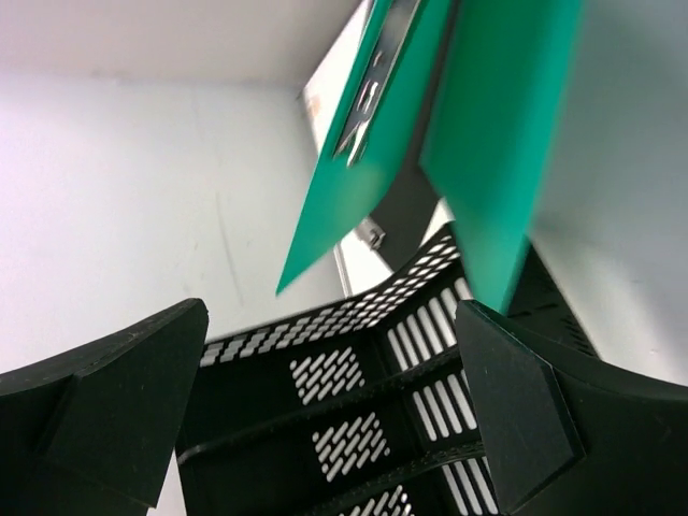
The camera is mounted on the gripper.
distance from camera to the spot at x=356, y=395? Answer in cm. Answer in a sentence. The range from the camera to the spot at x=356, y=395 is 45.3 cm.
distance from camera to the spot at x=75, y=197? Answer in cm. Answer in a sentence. The range from the camera to the spot at x=75, y=197 is 53.8 cm.
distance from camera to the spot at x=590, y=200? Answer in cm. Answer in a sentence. The range from the camera to the spot at x=590, y=200 is 31.1 cm.
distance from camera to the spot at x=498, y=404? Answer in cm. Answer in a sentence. The range from the camera to the spot at x=498, y=404 is 11.1 cm.
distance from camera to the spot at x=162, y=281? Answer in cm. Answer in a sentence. The range from the camera to the spot at x=162, y=281 is 56.0 cm.
